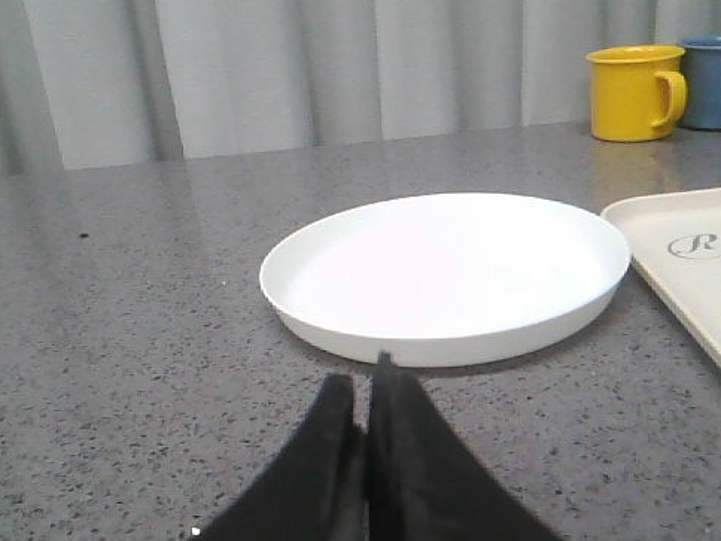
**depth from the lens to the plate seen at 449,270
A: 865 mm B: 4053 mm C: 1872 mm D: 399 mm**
D

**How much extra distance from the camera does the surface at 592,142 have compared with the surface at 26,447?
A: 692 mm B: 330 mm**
B

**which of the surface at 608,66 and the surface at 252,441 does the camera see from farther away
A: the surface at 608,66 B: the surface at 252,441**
A

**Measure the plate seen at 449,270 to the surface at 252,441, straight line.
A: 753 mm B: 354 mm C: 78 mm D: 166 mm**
D

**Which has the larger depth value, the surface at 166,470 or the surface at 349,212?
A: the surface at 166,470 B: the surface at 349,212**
B

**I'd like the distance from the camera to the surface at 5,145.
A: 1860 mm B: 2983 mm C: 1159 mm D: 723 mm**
D

